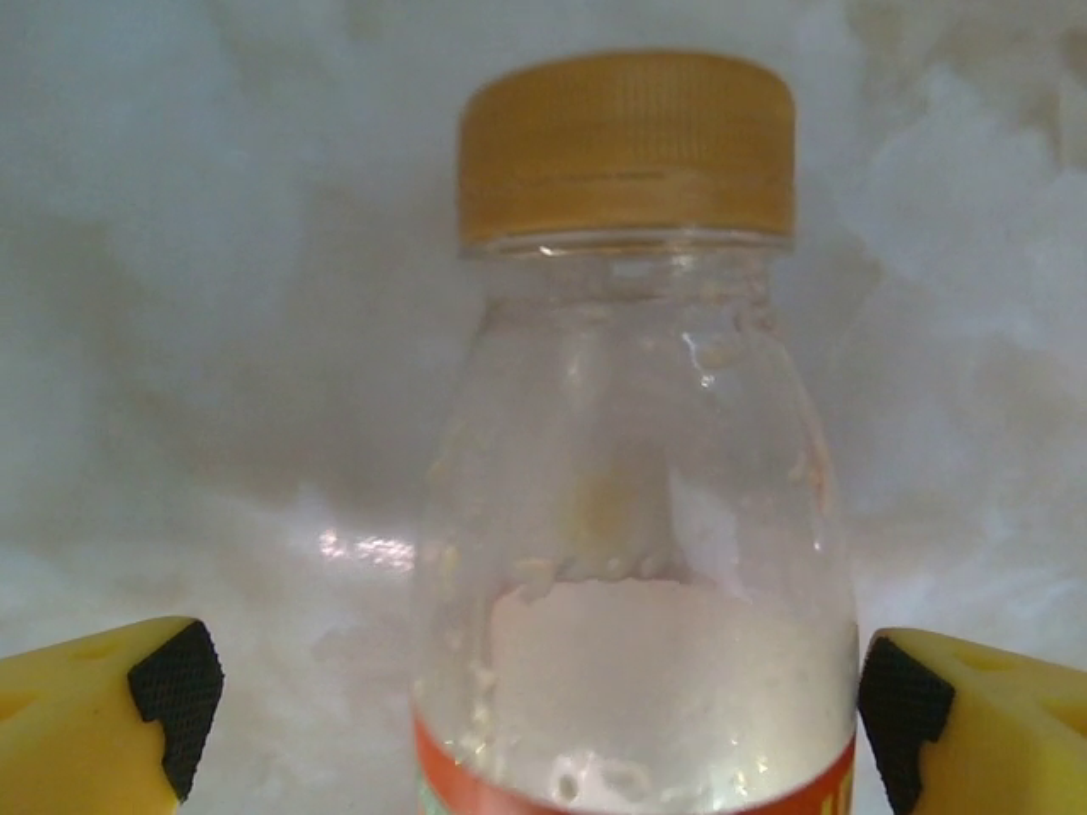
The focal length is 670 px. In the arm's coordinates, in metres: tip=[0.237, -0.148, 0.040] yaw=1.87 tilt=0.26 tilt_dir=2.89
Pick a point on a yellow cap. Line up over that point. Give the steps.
Yellow cap: pixel (624, 140)
Spot straight below the gripper: (518, 574)
Offset right in the image ≈ 0.012 m
Offset up in the image ≈ 0.069 m
Image right, in the arm's axes = (cos(yaw), sin(yaw)) = (cos(1.87), sin(1.87)) = (-0.295, 0.956)
Image up, in the arm's axes = (-sin(yaw), cos(yaw)) = (-0.956, -0.295)
Move = offset right × image right + offset up × image up = 0.012 × (-0.295, 0.956) + 0.069 × (-0.956, -0.295) = (-0.070, -0.009) m
New position = tip + move = (0.237, -0.148) + (-0.070, -0.009) = (0.167, -0.157) m
Length of the move = √((-0.070)² + (-0.009)²) = 0.071 m
Lined up already (within 0.02 m)? 0.071 ≥ 0.02, so no
